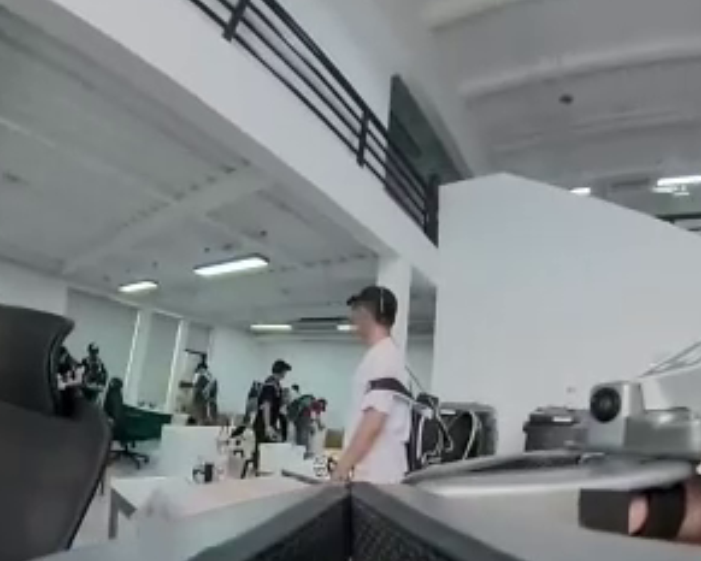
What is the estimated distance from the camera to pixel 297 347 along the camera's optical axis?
5988 mm

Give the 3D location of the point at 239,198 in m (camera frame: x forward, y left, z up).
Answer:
(2.835, 0.883, 0.666)

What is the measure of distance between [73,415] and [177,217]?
3.025m

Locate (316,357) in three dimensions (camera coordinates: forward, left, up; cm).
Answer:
(576.2, 54.9, -124.5)

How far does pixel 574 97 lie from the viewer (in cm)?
485.8

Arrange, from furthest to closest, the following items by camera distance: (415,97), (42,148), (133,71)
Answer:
1. (415,97)
2. (42,148)
3. (133,71)

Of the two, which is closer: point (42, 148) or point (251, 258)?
point (42, 148)

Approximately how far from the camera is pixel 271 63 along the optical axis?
7.908ft

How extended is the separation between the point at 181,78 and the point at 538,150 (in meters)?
6.226

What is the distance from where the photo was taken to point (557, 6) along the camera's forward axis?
3741 mm

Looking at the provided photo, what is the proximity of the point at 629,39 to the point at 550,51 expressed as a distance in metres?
1.137

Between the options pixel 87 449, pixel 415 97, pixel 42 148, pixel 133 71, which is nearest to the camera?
pixel 87 449

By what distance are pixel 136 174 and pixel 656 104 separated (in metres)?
7.059

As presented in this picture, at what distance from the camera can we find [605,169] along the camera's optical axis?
597.7 centimetres

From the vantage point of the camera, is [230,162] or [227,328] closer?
[230,162]

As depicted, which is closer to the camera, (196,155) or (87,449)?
(87,449)

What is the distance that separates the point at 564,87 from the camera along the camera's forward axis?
4741 millimetres

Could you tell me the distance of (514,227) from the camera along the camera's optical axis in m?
3.732

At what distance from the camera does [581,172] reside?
243.11 inches

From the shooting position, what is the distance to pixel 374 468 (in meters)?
1.334

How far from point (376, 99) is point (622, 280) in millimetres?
3076

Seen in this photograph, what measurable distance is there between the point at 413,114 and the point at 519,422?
4001 mm

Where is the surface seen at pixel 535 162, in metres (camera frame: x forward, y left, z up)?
(6.238, -3.414, 2.237)
